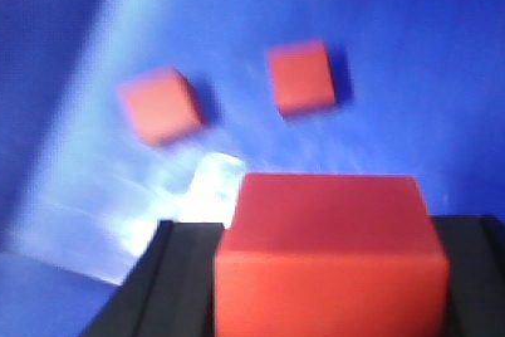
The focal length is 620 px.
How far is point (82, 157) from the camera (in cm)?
37.1
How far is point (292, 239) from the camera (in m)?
0.092
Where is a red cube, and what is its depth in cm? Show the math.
Position in the image: (331, 262)
Opposite edges: (215, 293), (446, 293)
Apparent size = 446 − 215 = 231 px
Physical size ≈ 3.3 cm
Depth = focal length × physical size ÷ apparent size = 620 × 3.3 ÷ 231 = 8.9 cm
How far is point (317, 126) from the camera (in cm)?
37.2
